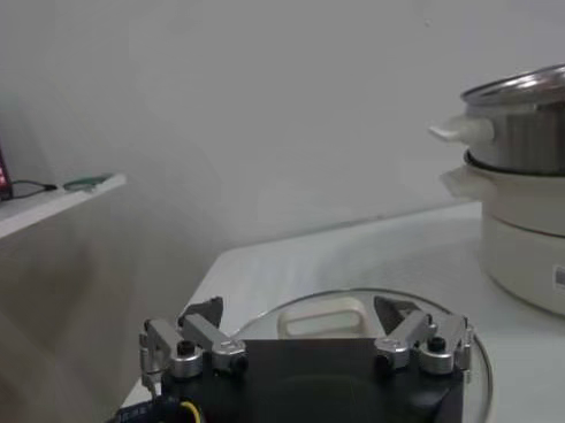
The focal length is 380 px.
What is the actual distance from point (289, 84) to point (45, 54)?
0.484m

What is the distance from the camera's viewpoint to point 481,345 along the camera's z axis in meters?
0.353

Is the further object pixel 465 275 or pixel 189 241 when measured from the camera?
pixel 189 241

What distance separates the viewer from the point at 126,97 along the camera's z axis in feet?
2.422

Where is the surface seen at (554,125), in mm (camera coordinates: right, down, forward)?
(221, -70, 307)

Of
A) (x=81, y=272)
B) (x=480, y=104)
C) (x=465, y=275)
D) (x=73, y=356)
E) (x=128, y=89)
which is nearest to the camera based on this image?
(x=480, y=104)

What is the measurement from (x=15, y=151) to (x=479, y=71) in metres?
0.935

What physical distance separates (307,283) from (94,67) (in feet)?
1.908

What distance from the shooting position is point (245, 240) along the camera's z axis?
0.800 m

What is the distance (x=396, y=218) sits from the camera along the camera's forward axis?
2.368 ft

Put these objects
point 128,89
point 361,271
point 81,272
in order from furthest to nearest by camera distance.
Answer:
point 81,272 → point 128,89 → point 361,271

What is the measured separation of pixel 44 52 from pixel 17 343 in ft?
2.396

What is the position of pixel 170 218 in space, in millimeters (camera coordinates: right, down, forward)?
(-239, 16, 805)

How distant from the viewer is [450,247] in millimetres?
559

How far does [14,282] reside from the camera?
91.0 cm

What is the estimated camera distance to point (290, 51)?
67.8 centimetres

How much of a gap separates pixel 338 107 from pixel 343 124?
0.032 metres

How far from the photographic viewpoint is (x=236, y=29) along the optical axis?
0.677 metres

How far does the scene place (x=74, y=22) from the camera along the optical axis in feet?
2.321

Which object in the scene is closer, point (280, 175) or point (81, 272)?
point (280, 175)

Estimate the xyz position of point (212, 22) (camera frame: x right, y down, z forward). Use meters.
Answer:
(-0.127, -0.340, 0.679)

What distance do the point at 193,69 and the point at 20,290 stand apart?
697 millimetres

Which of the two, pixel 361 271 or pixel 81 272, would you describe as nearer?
pixel 361 271
